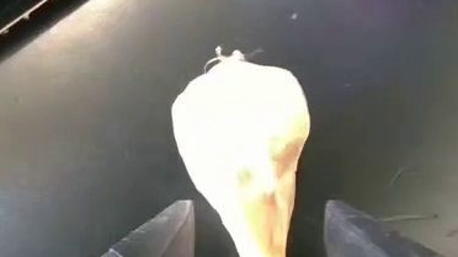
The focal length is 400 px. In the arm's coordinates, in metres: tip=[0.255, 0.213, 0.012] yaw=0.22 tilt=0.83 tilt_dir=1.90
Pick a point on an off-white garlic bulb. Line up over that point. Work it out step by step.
Off-white garlic bulb: at (244, 149)
Spot straight below the gripper: (264, 221)
Error right in the picture ≈ -0.004 m
Error up in the picture ≈ 0.013 m
Picture right, in the arm's axes = (cos(yaw), sin(yaw)) = (cos(0.22), sin(0.22)) = (0.976, 0.218)
Picture up, in the arm's axes = (-sin(yaw), cos(yaw)) = (-0.218, 0.976)
Move = error right × picture right + error up × picture up = -0.004 × (0.976, 0.218) + 0.013 × (-0.218, 0.976) = (-0.007, 0.012) m
Goal = tip + move = (0.255, 0.213) + (-0.007, 0.012) = (0.248, 0.225) m
Length of the move = √((-0.007)² + 0.012²) = 0.014 m
Lined up to begin with (within 0.02 m)? 0.014 < 0.02, so yes
